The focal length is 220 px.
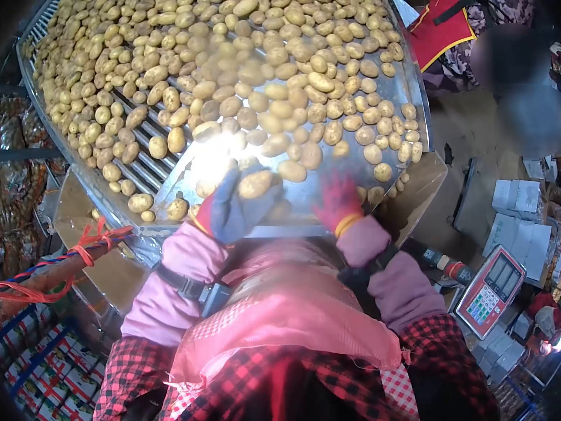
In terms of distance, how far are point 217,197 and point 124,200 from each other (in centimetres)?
30.5

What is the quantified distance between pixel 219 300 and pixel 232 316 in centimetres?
11.3

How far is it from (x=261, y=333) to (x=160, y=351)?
0.17 meters

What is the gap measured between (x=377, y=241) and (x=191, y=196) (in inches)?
15.65

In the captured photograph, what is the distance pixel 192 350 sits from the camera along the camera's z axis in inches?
7.13

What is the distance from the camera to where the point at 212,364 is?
0.444ft

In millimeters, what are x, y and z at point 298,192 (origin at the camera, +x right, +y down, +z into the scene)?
(41, -42, 493)

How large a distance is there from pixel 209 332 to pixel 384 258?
0.30 meters

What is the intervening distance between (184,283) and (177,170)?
266mm

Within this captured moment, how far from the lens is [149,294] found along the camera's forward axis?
10.37 inches

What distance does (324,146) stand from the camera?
0.48 metres

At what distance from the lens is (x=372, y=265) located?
0.34 m

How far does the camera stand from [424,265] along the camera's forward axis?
1285 mm

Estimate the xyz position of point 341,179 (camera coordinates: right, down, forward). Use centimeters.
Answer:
(12.3, -6.3, 42.8)

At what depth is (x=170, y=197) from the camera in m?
0.46

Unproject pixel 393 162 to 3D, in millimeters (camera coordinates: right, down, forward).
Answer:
(288, -125, 492)

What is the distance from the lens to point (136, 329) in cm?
21.7

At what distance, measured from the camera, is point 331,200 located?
0.42 m
